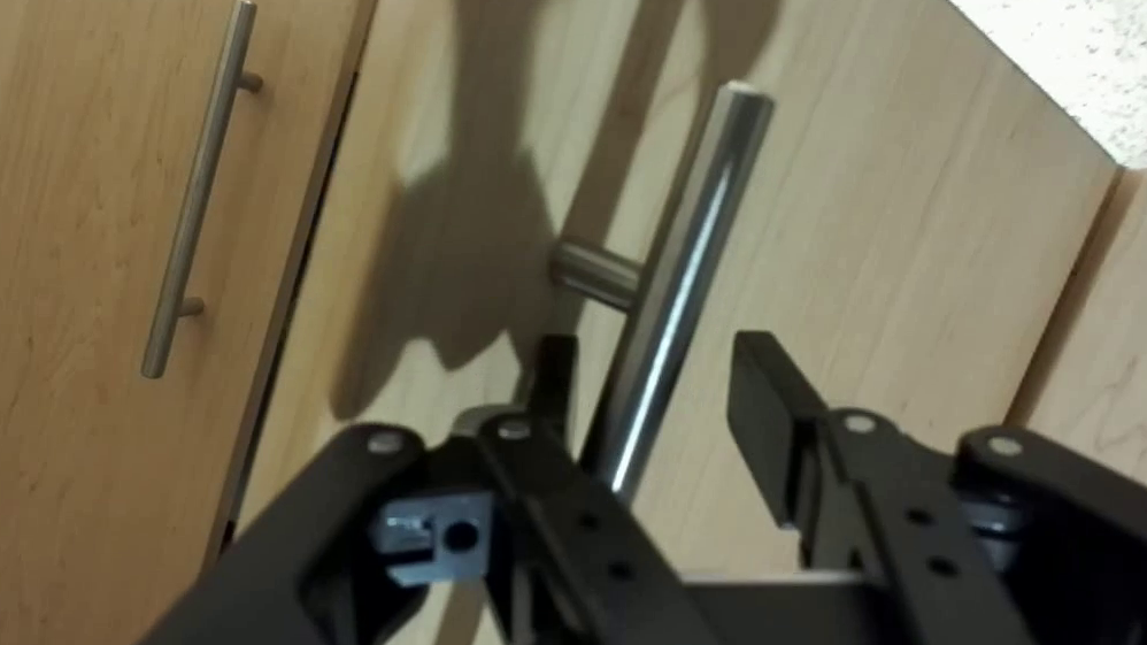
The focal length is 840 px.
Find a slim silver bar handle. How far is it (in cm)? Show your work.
Position in the image: (178, 307)
Edges: (162, 375), (256, 9)
Apparent size = sqrt((256 - 162)^2 + (375 - 9)^2) = 378 px
True size: about 19.9 cm
Distance from the camera = focal length * true size / apparent size = 840 * 19.9 / 378 = 44.2 cm
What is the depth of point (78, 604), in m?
0.525
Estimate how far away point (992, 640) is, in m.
0.076
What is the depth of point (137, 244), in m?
0.482
